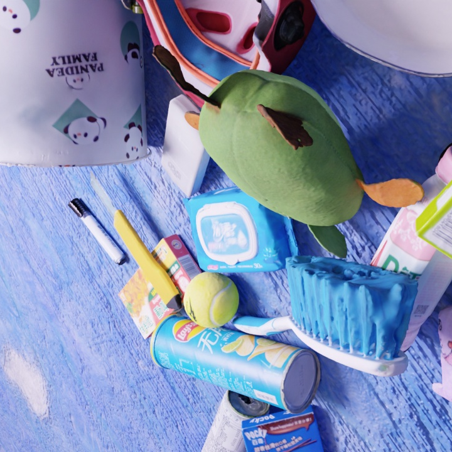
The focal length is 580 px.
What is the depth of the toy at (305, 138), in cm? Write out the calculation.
Edge pixels: (156, 46), (350, 219)
Actual size across the line of sight ≈ 20.9 cm
Apparent size = √((350 - 156)² + (219 - 46)²) = 260 px
Depth = focal length × actual size / apparent size = 580 × 20.9 / 260 = 46.6 cm
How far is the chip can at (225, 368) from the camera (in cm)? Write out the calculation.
Edge pixels: (155, 331), (317, 388)
Actual size across the line of sight ≈ 20.3 cm
Apparent size = √((317 - 155)² + (388 - 331)²) = 172 px
Depth = focal length × actual size / apparent size = 580 × 20.3 / 172 = 68.5 cm
